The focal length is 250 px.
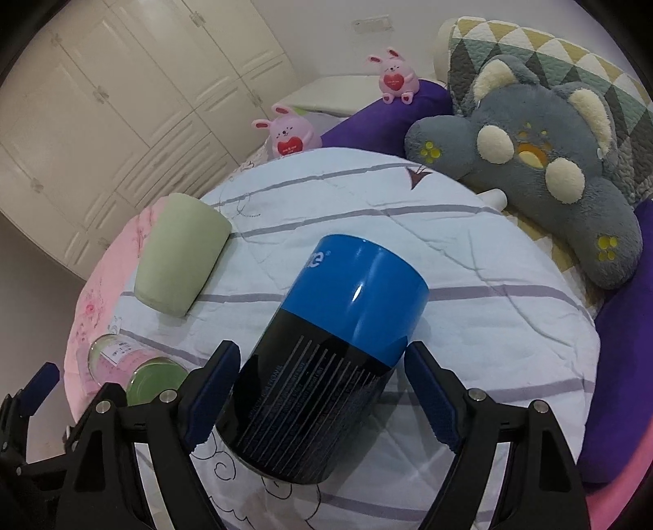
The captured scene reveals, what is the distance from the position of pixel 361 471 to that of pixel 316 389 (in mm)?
67

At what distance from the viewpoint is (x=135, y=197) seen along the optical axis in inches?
53.95

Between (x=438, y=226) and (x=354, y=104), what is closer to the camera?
(x=438, y=226)

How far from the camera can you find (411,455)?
0.323 feet

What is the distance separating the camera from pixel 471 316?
0.397 ft

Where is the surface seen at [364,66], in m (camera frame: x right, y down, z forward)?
(0.224, -1.132, 0.970)

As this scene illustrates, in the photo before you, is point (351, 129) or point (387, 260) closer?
point (387, 260)

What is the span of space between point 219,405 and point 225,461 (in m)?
0.098

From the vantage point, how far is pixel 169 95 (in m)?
1.093

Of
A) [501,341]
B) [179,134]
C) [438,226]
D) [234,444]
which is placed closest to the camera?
[234,444]

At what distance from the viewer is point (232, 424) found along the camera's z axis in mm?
87

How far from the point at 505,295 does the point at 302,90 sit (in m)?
1.625

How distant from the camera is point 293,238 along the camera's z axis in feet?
0.680

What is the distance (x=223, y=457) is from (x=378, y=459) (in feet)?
0.356

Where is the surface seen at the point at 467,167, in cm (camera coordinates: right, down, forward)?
(34.6, -26.6, 48.5)

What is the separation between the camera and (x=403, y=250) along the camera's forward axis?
16.0 centimetres

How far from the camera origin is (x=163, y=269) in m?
0.189
